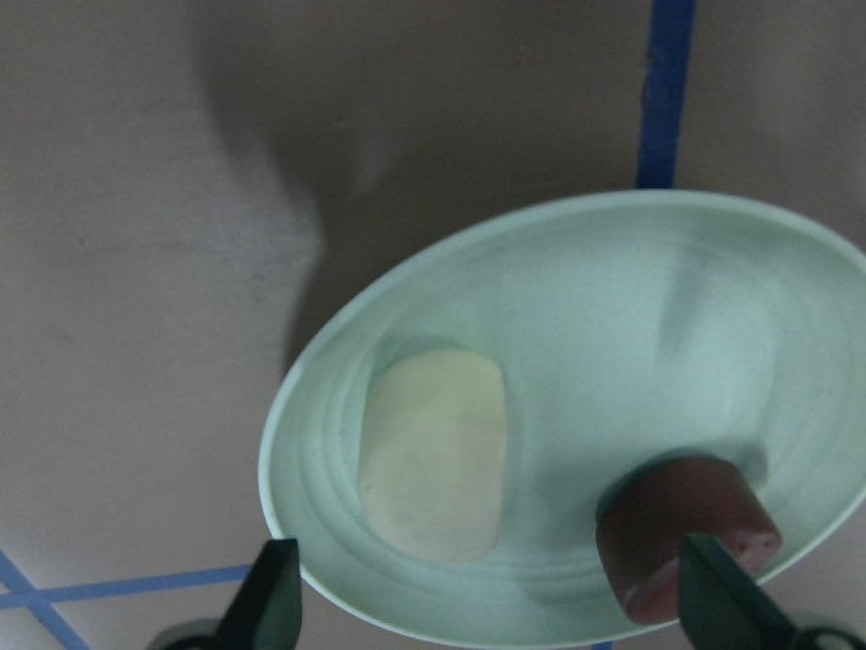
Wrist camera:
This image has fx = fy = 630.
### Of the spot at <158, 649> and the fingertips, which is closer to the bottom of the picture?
the spot at <158, 649>

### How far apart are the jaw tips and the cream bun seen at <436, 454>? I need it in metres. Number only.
0.028

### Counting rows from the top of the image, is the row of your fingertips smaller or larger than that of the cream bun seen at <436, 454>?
larger

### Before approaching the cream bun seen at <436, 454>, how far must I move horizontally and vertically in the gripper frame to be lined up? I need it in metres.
left: 0.013 and up: 0.023

